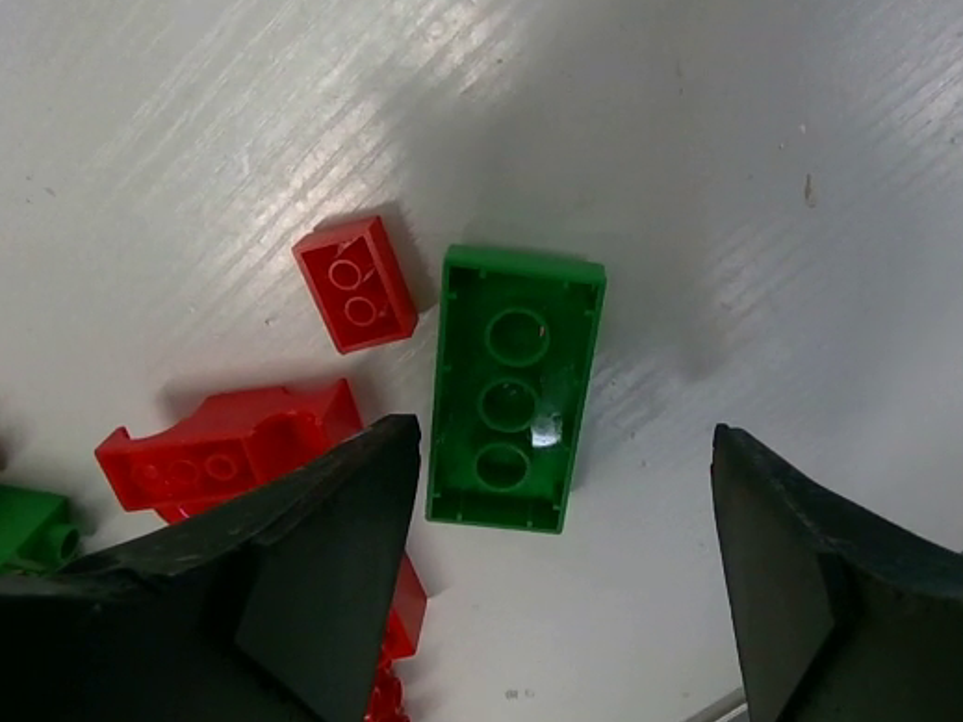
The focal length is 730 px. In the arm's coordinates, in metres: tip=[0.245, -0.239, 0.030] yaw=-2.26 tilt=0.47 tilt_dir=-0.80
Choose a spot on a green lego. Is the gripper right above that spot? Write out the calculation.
Green lego: at (522, 312)
Spot straight below the gripper: (560, 417)
Gap right in the picture: about -0.007 m
Gap up in the picture: about 0.026 m
Picture right, in the arm's axes = (cos(yaw), sin(yaw)) = (cos(-2.26), sin(-2.26)) = (-0.636, -0.772)
Picture up, in the arm's axes = (-sin(yaw), cos(yaw)) = (0.772, -0.636)
Move = gap right * picture right + gap up * picture up = -0.007 * (-0.636, -0.772) + 0.026 * (0.772, -0.636) = (0.025, -0.011) m
New position = tip + move = (0.245, -0.239) + (0.025, -0.011) = (0.270, -0.250) m
Length of the move = sqrt(0.025^2 + (-0.011)^2) = 0.027 m
Lined up (within 0.02 m)? 0.027 >= 0.02, so no
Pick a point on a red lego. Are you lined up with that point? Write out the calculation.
Red lego: at (349, 266)
Spot straight below the gripper: (560, 417)
Gap right in the picture: about -0.041 m
Gap up in the picture: about 0.034 m
Picture right, in the arm's axes = (cos(yaw), sin(yaw)) = (cos(-2.26), sin(-2.26)) = (-0.636, -0.772)
Picture up, in the arm's axes = (-sin(yaw), cos(yaw)) = (0.772, -0.636)
Move = gap right * picture right + gap up * picture up = -0.041 * (-0.636, -0.772) + 0.034 * (0.772, -0.636) = (0.052, 0.010) m
New position = tip + move = (0.245, -0.239) + (0.052, 0.010) = (0.297, -0.229) m
Length of the move = sqrt(0.052^2 + 0.010^2) = 0.053 m
Lined up (within 0.02 m)? 0.053 >= 0.02, so no
